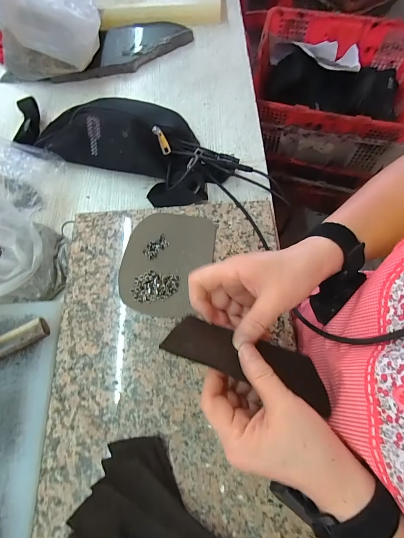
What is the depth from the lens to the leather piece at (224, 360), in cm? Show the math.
Opposite edges: (167, 335), (330, 404)
Actual size across the view ≈ 16.1 cm
Size in pixels = √((330 - 167)² + (404 - 335)²) = 177 px
Focal length ≈ 290 px
Depth = focal length × actual size / size in pixels = 290 × 16.1 / 177 = 26.4 cm
